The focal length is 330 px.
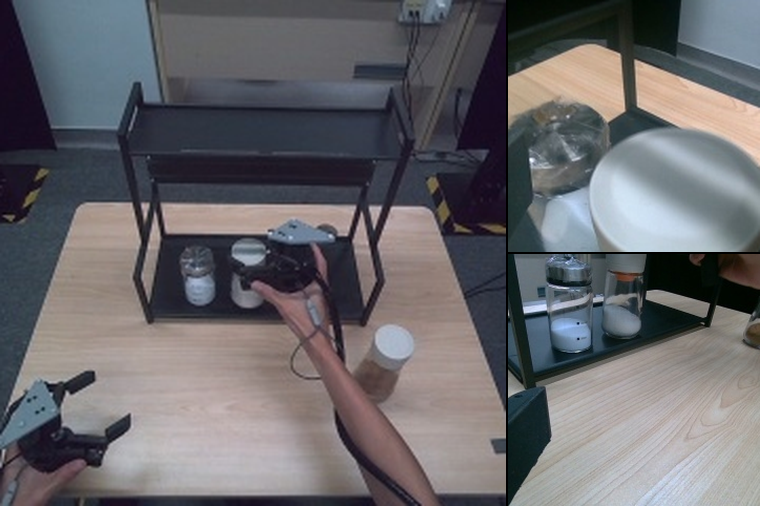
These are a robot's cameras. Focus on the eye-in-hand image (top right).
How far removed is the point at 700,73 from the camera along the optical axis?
1721 mm

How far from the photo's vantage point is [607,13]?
26.2 centimetres

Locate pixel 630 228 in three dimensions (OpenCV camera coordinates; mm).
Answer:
(-1, 27, 89)

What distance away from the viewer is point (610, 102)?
424 millimetres

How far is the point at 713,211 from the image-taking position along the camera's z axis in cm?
9.0

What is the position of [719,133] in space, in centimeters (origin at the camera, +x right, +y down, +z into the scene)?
(9.5, 0.8, 36.1)

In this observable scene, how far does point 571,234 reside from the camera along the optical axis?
0.194 metres

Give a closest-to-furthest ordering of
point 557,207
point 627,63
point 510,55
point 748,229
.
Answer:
point 748,229 → point 557,207 → point 510,55 → point 627,63

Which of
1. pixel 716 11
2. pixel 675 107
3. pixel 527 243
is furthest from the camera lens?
pixel 716 11

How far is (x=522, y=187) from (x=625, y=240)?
3.2 centimetres

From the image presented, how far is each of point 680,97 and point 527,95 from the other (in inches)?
8.12

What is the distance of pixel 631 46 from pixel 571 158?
16.0cm

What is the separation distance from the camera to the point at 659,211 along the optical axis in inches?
3.60

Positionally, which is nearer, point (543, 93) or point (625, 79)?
point (625, 79)

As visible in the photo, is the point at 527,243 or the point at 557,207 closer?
the point at 557,207

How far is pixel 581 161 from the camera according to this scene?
0.514ft

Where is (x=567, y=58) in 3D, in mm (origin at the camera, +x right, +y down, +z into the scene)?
(-105, -108, 529)

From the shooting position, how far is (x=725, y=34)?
63.23 inches

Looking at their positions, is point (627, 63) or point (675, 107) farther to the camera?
point (675, 107)

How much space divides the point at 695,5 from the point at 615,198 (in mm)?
1682

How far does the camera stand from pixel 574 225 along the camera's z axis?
18.7 cm

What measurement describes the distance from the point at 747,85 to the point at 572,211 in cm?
156.0

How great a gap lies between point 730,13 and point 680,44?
358 mm
